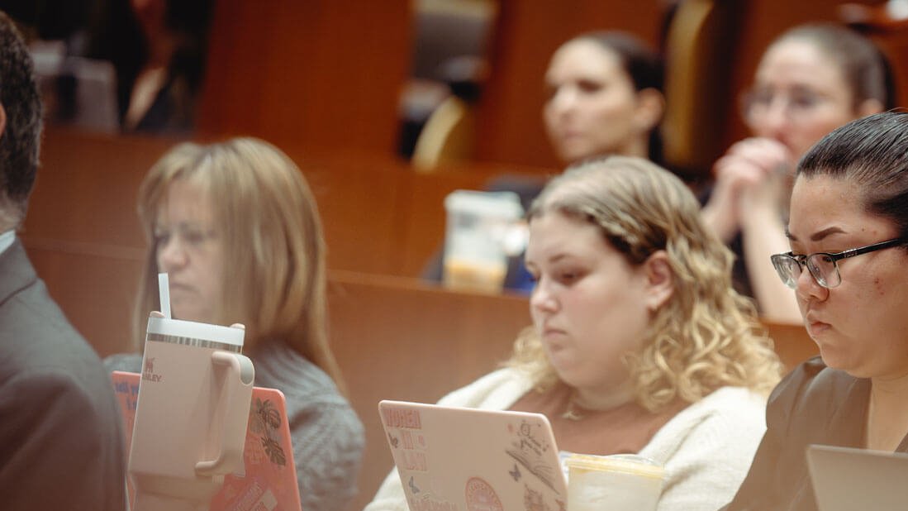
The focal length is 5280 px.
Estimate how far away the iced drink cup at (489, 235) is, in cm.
643.1
